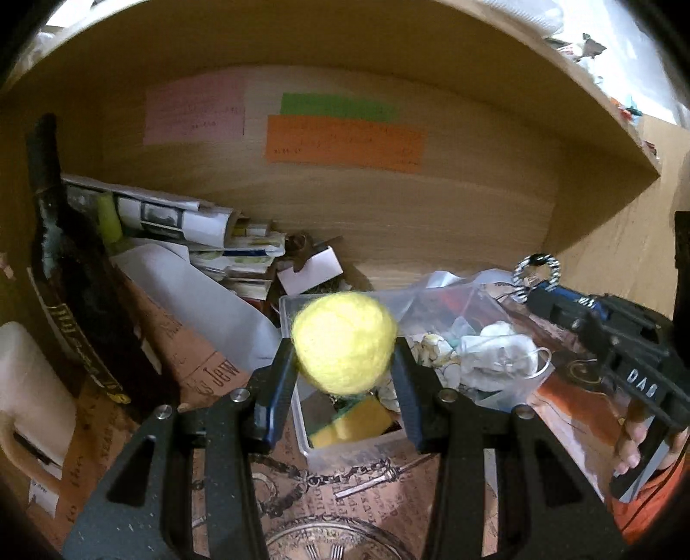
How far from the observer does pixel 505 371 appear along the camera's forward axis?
0.20 meters

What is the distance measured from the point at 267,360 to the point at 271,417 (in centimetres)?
21.7

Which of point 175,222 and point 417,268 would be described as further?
point 417,268

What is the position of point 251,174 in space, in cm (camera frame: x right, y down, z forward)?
(-11.9, -13.2, 30.4)

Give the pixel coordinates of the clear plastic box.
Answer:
(302, 424)

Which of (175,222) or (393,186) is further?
(393,186)

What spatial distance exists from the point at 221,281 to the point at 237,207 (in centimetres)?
12.5

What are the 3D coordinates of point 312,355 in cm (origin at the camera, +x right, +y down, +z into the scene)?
(-1.3, 3.1, 10.2)

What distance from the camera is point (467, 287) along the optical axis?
32.7 cm

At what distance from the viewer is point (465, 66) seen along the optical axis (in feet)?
0.54

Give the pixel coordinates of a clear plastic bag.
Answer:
(483, 301)

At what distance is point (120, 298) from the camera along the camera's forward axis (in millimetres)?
154

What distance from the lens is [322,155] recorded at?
0.31 m

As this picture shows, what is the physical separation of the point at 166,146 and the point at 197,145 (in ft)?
0.15

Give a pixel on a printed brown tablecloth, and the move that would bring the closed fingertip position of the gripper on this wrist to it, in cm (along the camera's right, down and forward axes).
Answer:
(354,483), offset (0.8, 13.7, 4.1)

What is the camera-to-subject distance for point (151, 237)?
0.19 meters

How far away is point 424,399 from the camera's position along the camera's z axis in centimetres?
7.6

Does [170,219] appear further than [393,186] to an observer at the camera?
No

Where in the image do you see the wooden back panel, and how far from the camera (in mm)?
(431, 215), 375 mm

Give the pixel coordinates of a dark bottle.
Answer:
(56, 224)

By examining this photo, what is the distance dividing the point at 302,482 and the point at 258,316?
0.559 feet

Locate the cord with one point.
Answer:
(537,273)

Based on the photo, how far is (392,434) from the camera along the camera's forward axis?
151 mm
